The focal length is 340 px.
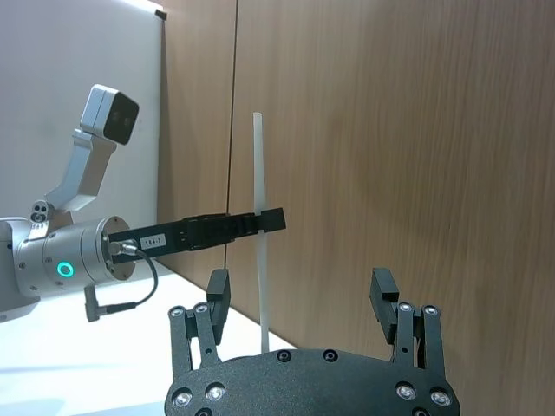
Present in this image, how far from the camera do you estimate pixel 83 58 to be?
74.3 cm

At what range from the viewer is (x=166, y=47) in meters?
0.830

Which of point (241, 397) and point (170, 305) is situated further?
point (170, 305)

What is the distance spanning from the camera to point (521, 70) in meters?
0.295

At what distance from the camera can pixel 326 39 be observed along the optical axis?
1.499 ft

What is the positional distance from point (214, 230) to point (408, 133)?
0.774 feet

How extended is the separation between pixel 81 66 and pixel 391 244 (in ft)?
2.454

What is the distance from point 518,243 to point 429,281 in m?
0.095

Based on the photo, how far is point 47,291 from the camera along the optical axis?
307 mm

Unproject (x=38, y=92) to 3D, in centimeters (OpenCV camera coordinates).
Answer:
(-49.6, -23.9, 70.2)

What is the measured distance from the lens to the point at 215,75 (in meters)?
0.667

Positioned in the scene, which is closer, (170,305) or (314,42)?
(314,42)

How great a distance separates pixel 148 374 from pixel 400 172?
0.403 meters

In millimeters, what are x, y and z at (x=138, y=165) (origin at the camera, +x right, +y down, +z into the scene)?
(-351, -107, 859)

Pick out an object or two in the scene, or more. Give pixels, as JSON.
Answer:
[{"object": "straw", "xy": [258, 173]}]

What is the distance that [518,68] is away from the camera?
0.297 metres

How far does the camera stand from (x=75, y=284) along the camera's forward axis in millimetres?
299

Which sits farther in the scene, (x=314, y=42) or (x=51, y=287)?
(x=314, y=42)
